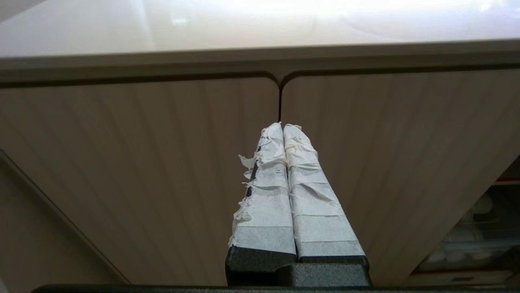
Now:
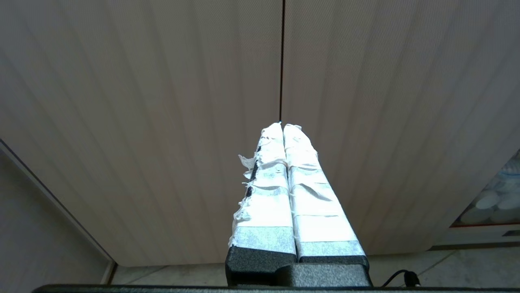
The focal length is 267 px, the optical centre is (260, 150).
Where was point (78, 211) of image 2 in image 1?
[129, 276]
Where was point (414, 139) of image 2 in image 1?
[368, 237]
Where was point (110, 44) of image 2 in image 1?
[172, 206]
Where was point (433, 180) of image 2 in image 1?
[386, 255]
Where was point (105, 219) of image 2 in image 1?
[148, 280]
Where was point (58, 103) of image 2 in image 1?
[133, 228]
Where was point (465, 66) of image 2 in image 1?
[393, 206]
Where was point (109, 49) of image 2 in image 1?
[172, 208]
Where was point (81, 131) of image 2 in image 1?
[144, 240]
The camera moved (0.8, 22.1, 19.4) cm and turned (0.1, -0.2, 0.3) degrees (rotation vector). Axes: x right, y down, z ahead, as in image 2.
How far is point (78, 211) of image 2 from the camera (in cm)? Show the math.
Match in image 1: (129, 276)
Lens distortion: small
Without the rotation = (129, 276) rotated by (-0.1, 0.2, -0.3) degrees = (131, 277)
Shift in y = 277 - 211 = 66 px
Pixels from centre = 277 - 150 = 127 px
Depth = (focal length × move down - pixels from centre × move ahead) / shift = (267 × 22.1 - 127 × 19.4) / 66 = (5900.7 - 2463.8) / 66 = 3436.9 / 66 = 52.1 cm
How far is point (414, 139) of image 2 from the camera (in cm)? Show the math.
Match in image 1: (368, 237)
Lens distortion: small
Without the rotation = (368, 237) rotated by (-0.1, 0.2, -0.3) degrees = (370, 237)
Shift in y = 237 - 139 = 98 px
Pixels from centre = 237 - 150 = 87 px
Depth = (focal length × move down - pixels from centre × move ahead) / shift = (267 × 22.1 - 87 × 19.4) / 98 = (5900.7 - 1687.8) / 98 = 4212.9 / 98 = 43.0 cm
